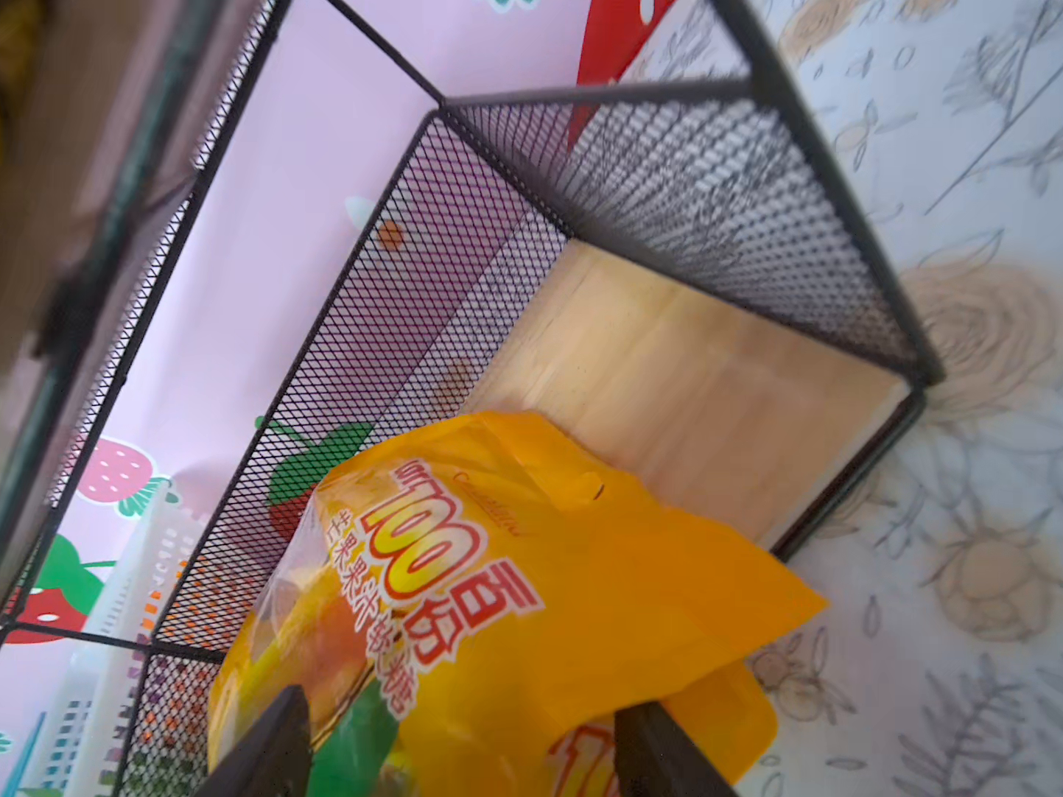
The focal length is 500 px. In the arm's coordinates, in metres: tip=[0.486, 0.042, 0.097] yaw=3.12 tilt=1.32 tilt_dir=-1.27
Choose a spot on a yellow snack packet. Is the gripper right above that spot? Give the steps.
Yellow snack packet: pixel (537, 621)
Where the gripper would land: (456, 712)
Error right in the picture ≈ 0.020 m
Error up in the picture ≈ 0.011 m
Picture right, in the arm's axes = (cos(yaw), sin(yaw)) = (cos(3.12), sin(3.12)) = (-1.000, 0.022)
Picture up, in the arm's axes = (-sin(yaw), cos(yaw)) = (-0.022, -1.000)
Move = error right * picture right + error up * picture up = 0.020 * (-1.000, 0.022) + 0.011 * (-0.022, -1.000) = (-0.020, -0.011) m
Target = tip + move = (0.486, 0.042) + (-0.020, -0.011) = (0.466, 0.031) m
Length of the move = sqrt((-0.020)^2 + (-0.011)^2) = 0.023 m
Lined up (within 0.02 m)? 0.023 >= 0.02, so no
